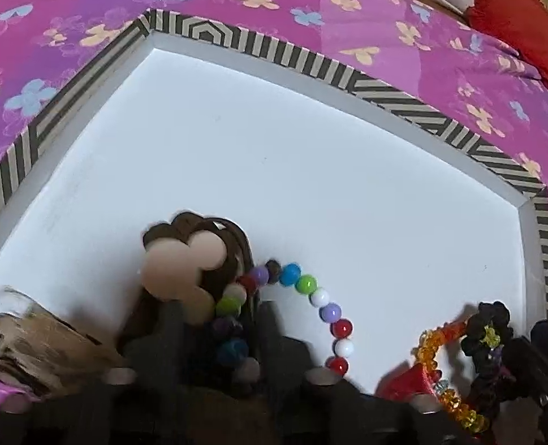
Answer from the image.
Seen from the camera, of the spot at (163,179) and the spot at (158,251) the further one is the spot at (163,179).
